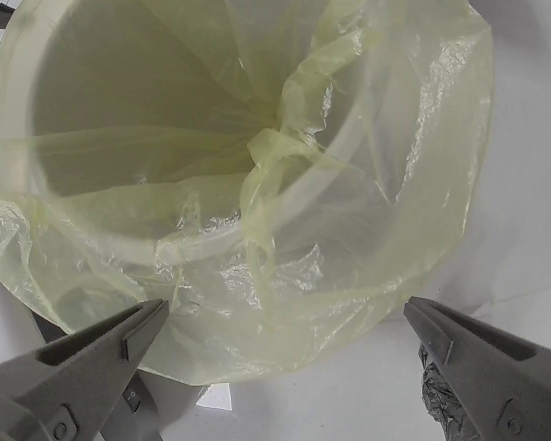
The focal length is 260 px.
Query: Who is nearer to the camera, point <501, 225> or point <276, 414>?
Result: In this photo, of point <501, 225> and point <276, 414>, the one closer to the camera is point <501, 225>.
Query: What depth does the camera see point <345, 391> at? No need to be exact.
Result: Point <345, 391> lies at roughly 330 millimetres from the camera.
Query: What depth does the camera see point <385, 343> at? No need to be exact.
Result: The camera is separated from point <385, 343> by 321 millimetres.
Query: Depth of point <474, 296> from the viewer? No need to be exact.
Result: Seen from the camera, point <474, 296> lies at a depth of 301 millimetres.
Query: Guess how far point <324, 392> is from the lens. No need to be exact.
Result: Point <324, 392> appears at a camera distance of 334 millimetres.
Query: Tell me how far into the scene point <335, 369> sits, measured from the camera. No need to be exact.
Result: Measured from the camera, point <335, 369> is 332 millimetres away.
